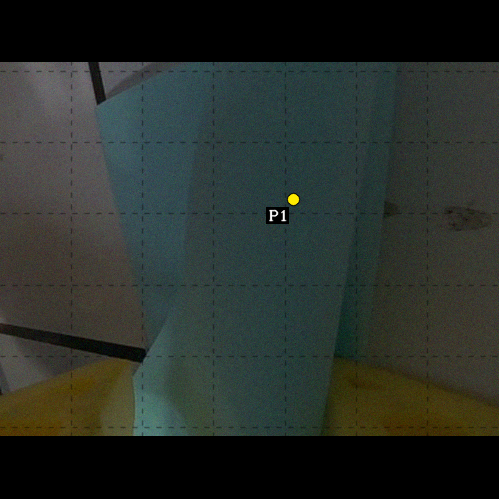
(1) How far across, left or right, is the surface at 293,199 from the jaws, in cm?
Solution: 1.1 centimeters right
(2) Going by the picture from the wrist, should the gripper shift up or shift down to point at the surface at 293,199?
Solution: up
